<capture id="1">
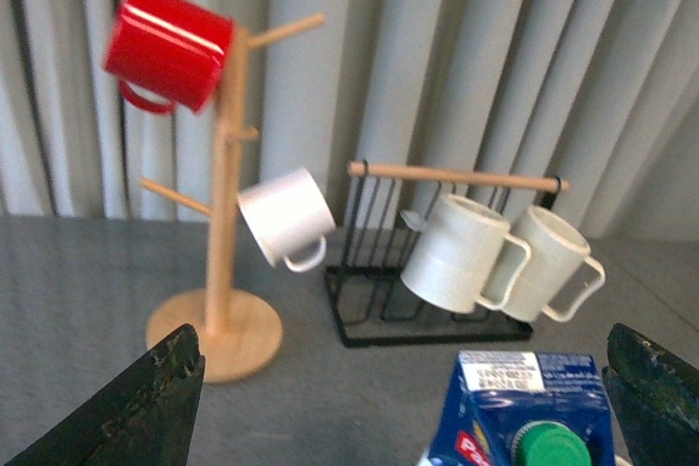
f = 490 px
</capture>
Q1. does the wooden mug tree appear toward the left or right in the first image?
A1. left

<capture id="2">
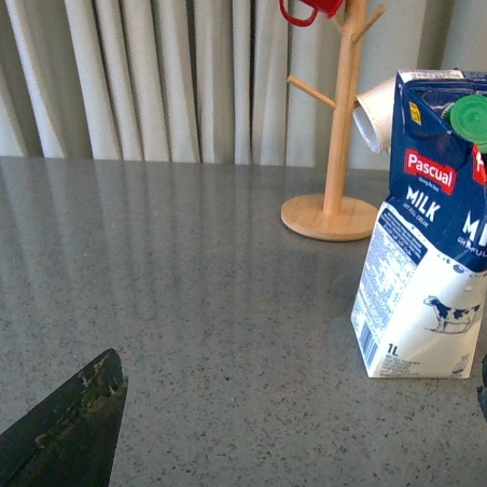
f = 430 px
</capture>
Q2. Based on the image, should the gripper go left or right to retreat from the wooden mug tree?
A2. left

